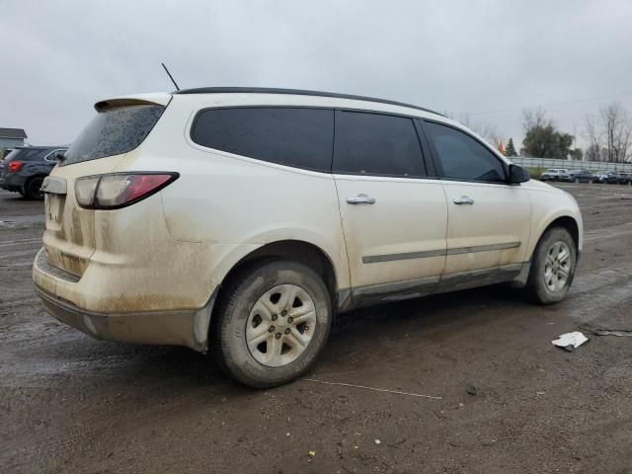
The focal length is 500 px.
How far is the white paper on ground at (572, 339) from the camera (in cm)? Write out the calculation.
Endpoints: (554, 346), (585, 334)
Real size ≈ 26.0 cm
Apparent size = √((585 - 554)² + (346 - 334)²) = 33 px
Distance from the camera = focal length · real size / apparent size = 500 · 26.0 / 33 = 393.9 cm
